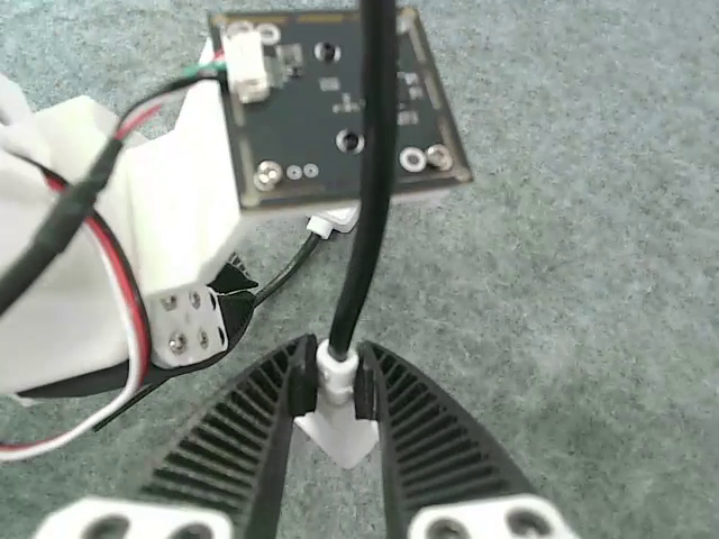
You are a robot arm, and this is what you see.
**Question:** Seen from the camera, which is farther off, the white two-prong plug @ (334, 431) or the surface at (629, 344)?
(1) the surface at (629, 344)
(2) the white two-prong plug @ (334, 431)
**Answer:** (1)

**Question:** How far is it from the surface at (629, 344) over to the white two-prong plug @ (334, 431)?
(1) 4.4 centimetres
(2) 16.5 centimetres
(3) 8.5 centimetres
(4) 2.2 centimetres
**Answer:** (2)

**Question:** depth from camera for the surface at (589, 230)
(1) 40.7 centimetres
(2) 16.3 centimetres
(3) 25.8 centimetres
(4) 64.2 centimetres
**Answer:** (3)

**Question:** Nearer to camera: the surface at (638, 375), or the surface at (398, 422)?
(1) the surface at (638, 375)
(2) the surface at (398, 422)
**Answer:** (2)

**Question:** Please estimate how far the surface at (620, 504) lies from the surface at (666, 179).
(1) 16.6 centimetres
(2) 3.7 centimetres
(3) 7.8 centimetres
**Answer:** (1)

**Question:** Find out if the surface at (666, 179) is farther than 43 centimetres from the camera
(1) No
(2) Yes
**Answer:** (1)

